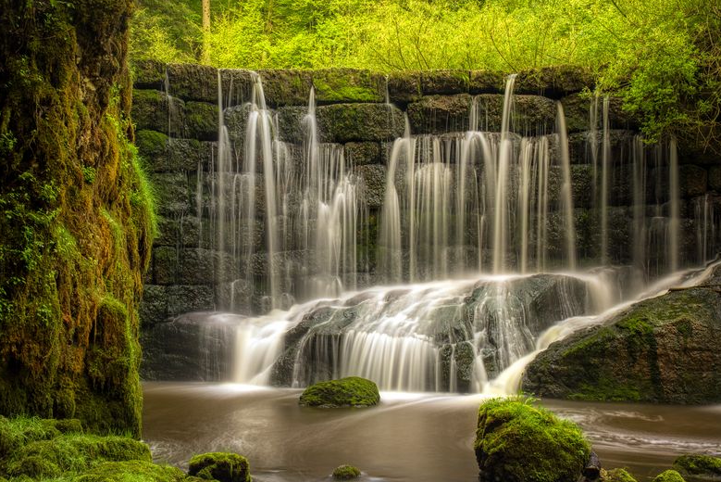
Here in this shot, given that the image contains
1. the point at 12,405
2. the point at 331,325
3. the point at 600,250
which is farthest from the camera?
the point at 600,250

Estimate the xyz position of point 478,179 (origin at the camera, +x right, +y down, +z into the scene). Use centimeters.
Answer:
(275, -143, 1951)

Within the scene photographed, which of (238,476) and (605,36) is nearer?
(238,476)

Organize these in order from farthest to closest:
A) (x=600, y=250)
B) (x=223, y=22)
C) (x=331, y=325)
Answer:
(x=223, y=22), (x=600, y=250), (x=331, y=325)

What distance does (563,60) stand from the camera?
2207cm

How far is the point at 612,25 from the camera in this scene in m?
18.3

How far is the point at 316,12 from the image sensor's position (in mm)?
31859

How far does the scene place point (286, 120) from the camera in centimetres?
1986

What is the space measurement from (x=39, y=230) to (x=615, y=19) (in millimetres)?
14659

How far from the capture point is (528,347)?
14.7 metres

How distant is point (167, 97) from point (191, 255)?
12.1 ft

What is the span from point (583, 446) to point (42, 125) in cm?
625

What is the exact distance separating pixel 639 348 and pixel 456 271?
21.3 feet

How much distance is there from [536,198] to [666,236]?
9.53 ft

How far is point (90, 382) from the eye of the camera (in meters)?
8.70

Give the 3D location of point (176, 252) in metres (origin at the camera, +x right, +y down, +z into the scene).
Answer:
(-4.12, 0.26, 18.58)

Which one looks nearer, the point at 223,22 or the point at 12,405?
the point at 12,405

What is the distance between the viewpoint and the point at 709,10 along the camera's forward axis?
17.2 metres

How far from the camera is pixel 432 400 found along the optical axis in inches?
526

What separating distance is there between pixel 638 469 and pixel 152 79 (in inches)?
557

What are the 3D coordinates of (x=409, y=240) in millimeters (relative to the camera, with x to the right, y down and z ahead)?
(1144, -12, 19593)

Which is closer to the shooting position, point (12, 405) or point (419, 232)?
point (12, 405)

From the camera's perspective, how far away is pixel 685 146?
60.0ft
